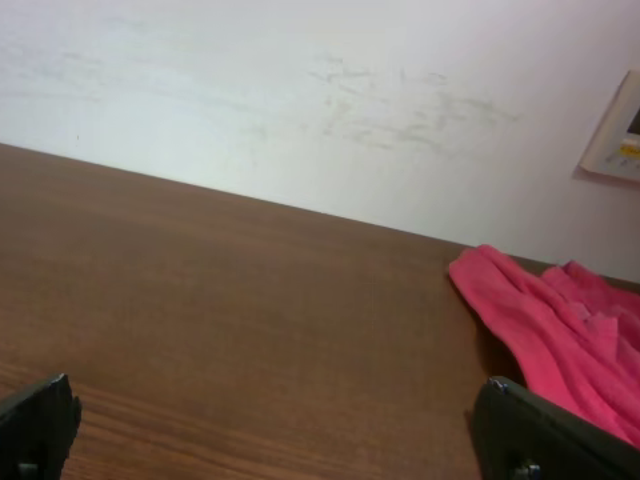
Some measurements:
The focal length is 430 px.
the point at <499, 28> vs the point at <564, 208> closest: The point at <499, 28>
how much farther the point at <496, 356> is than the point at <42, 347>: 13 cm
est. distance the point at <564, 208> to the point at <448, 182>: 16 cm
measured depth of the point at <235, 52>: 54 cm
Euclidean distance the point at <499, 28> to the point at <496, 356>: 37 cm
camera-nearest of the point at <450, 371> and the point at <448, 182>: The point at <450, 371>
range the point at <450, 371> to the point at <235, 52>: 44 cm
